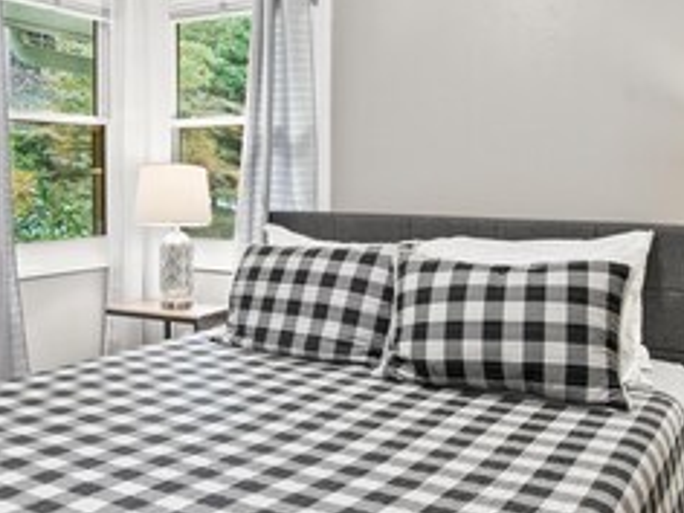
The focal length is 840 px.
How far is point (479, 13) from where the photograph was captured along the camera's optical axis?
10.6ft

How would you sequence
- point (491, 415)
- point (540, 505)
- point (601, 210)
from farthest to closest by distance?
point (601, 210)
point (491, 415)
point (540, 505)

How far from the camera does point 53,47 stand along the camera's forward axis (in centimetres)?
370

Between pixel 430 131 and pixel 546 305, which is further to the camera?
pixel 430 131

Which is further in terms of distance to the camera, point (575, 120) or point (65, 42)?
point (65, 42)

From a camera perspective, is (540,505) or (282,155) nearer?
(540,505)

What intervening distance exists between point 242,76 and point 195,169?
2.12 feet

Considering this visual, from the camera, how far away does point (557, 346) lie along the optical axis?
237 cm

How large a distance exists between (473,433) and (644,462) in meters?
0.35

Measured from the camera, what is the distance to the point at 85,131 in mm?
3901

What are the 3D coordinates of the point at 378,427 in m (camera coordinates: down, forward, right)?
(0.40, 2.10, 0.07)

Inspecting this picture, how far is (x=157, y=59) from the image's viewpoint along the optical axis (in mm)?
3982

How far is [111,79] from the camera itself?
12.9ft

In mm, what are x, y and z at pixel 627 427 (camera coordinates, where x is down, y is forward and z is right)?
(391, 2158, 647)

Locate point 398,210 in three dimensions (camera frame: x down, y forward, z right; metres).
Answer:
(-0.19, 3.44, 0.20)

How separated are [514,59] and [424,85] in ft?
1.15

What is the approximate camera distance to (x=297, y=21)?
3.42 meters

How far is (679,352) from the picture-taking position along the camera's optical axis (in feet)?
9.26

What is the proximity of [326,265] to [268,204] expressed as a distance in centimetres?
79

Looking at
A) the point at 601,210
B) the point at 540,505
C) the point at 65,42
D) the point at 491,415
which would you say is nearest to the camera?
the point at 540,505

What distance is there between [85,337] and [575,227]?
2.22 m

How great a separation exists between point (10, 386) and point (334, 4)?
6.85 feet

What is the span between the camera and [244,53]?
3.92 m
